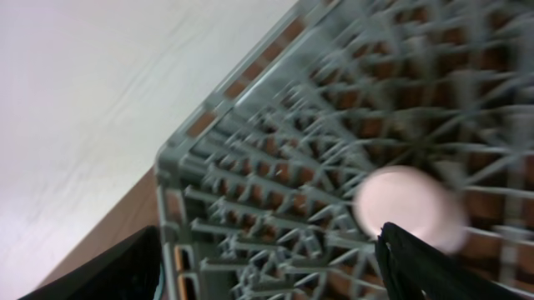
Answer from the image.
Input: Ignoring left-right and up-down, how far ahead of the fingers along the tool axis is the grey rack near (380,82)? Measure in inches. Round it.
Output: Roughly 11 inches.
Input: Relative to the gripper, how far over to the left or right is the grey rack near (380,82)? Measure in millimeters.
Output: 143 millimeters to the right.
